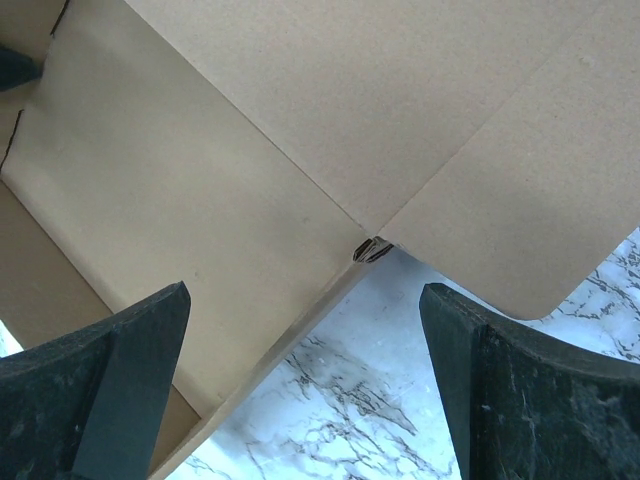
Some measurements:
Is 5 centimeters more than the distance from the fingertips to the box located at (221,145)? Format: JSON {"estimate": false}
